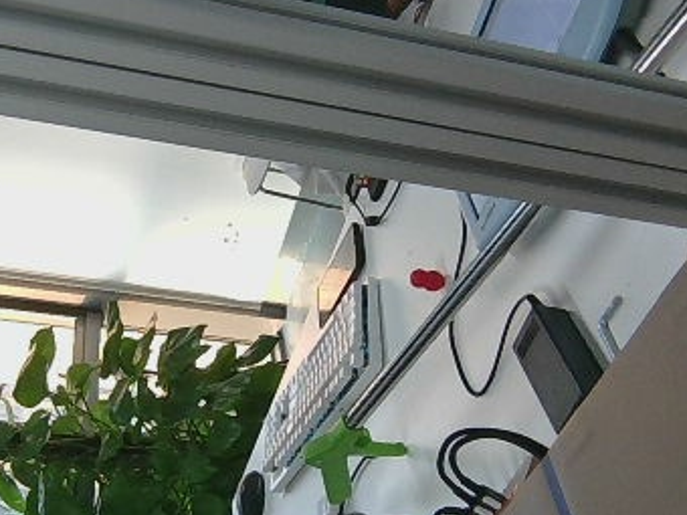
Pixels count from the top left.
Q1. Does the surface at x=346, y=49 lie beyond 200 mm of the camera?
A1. yes

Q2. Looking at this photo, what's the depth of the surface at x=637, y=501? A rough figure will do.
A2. 531 mm.

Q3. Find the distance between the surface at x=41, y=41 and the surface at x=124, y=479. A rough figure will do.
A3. roughly 2775 mm

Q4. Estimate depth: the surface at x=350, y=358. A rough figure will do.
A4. 1146 mm or so.

